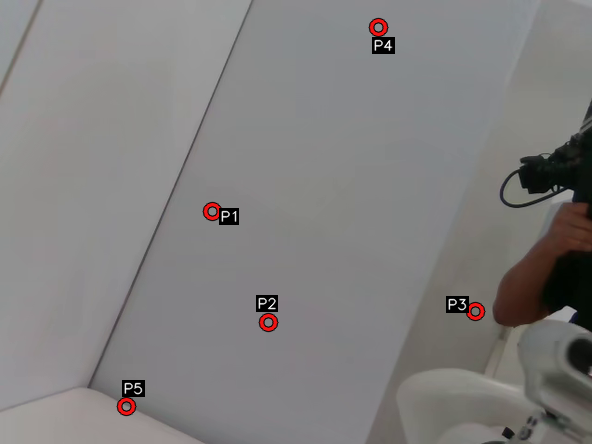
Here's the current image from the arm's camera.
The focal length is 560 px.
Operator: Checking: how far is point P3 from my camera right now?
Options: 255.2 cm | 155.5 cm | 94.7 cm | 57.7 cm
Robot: 155.5 cm
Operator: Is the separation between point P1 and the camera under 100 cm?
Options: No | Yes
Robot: Yes
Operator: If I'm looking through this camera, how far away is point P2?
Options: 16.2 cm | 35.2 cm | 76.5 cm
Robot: 76.5 cm
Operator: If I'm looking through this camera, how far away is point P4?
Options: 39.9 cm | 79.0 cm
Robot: 79.0 cm
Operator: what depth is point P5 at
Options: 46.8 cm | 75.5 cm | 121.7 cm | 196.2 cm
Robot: 75.5 cm
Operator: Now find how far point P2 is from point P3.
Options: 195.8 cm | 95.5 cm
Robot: 95.5 cm
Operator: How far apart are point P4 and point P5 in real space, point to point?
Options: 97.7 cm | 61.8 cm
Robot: 61.8 cm
